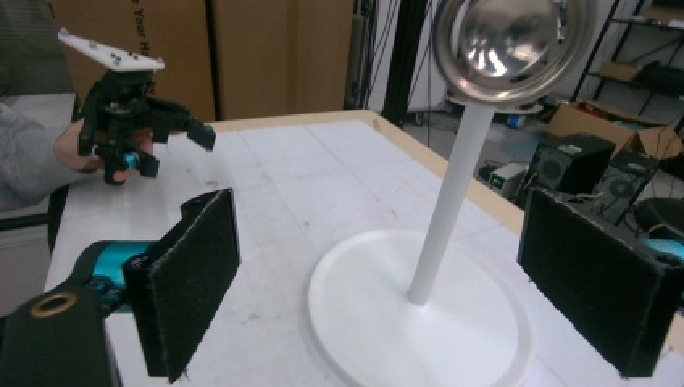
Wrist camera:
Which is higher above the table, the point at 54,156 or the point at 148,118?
The point at 148,118 is higher.
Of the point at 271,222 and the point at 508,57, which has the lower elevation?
It's the point at 271,222.
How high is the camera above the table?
It's 0.260 metres up.
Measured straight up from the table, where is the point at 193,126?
Its height is 0.087 metres.
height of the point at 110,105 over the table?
Its height is 0.120 metres.
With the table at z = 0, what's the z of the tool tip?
The tips are 0.197 metres up.
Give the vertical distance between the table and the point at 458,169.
Its height is 0.155 metres.
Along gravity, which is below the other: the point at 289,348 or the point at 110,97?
The point at 289,348 is lower.
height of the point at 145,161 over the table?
Its height is 0.091 metres.
